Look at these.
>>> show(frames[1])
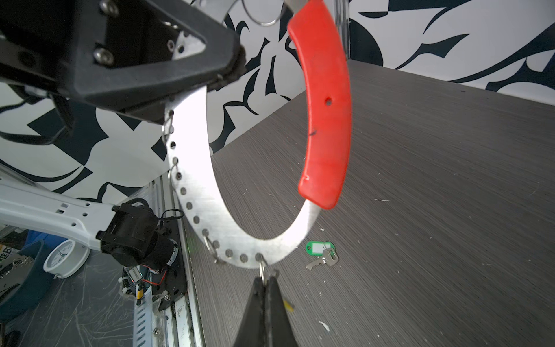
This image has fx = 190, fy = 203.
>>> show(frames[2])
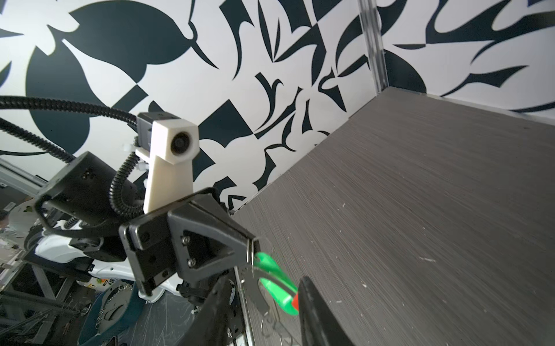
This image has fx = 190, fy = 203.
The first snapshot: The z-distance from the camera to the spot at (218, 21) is 3.9 inches.
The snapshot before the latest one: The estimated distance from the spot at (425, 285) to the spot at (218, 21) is 14.1 inches.
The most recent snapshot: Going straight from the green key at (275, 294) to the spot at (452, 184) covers 17.9 inches.
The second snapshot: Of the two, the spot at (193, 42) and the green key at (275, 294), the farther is the spot at (193, 42).
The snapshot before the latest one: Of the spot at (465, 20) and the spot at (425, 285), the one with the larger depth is the spot at (465, 20).
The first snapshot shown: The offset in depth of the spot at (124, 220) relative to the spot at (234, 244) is 9.7 inches.
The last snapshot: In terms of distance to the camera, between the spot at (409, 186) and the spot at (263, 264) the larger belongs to the spot at (409, 186).
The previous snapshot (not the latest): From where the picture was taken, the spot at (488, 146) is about 13.4 inches away.
